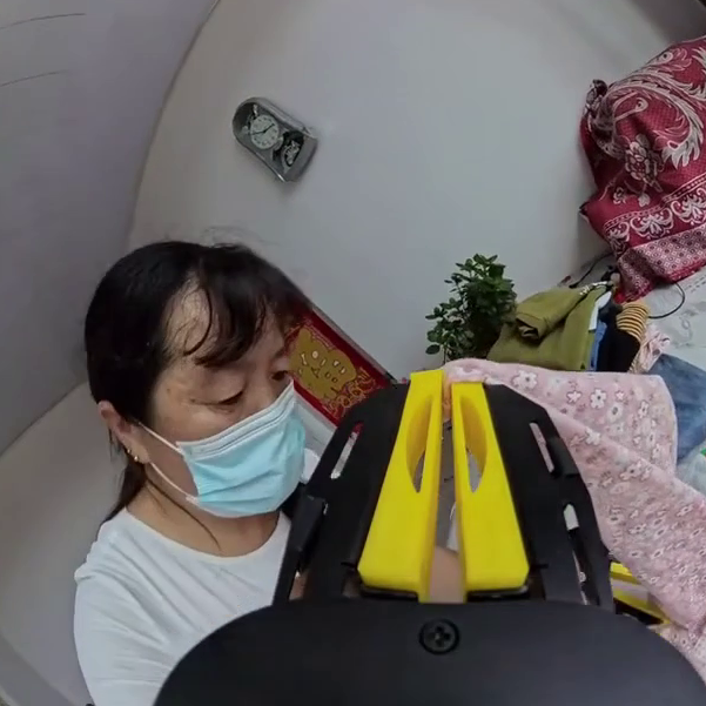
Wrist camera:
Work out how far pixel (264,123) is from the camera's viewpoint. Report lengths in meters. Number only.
1.403
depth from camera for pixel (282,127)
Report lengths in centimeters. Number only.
137.3
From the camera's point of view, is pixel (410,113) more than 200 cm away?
no
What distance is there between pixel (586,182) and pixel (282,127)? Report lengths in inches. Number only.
52.8
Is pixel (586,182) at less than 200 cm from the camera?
yes
